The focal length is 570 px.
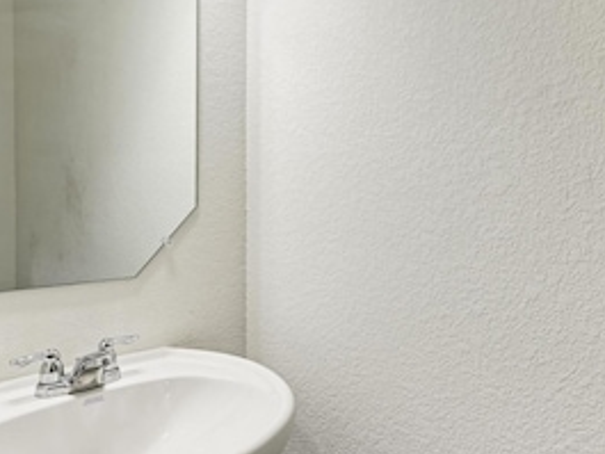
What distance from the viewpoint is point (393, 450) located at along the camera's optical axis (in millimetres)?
1011

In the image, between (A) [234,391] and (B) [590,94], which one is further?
(A) [234,391]

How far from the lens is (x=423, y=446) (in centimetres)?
97

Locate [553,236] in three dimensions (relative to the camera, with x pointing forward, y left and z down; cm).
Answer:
(79, -35, 1)

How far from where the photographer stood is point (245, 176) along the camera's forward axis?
126 centimetres

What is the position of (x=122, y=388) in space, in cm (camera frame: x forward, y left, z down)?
(99, 31, 27)

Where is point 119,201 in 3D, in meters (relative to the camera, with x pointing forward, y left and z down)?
(1.10, 0.35, -0.05)

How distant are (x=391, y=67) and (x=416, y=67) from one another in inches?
2.0

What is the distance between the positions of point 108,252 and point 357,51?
0.59 meters

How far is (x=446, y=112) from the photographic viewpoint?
2.94ft

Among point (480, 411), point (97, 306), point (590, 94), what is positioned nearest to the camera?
point (590, 94)

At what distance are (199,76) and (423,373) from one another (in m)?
0.72

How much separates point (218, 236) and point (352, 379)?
1.34ft

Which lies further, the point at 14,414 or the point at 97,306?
the point at 97,306

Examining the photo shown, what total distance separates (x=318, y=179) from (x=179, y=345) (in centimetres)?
44

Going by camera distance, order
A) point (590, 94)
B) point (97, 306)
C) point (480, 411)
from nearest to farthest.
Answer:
point (590, 94), point (480, 411), point (97, 306)

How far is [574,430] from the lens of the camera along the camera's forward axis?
80 cm

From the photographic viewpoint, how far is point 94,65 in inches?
41.8

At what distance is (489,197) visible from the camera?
2.80 feet

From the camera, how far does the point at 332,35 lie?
3.46 feet

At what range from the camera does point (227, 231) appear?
1.24 metres

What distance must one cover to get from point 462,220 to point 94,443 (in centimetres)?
70

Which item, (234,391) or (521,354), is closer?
(521,354)
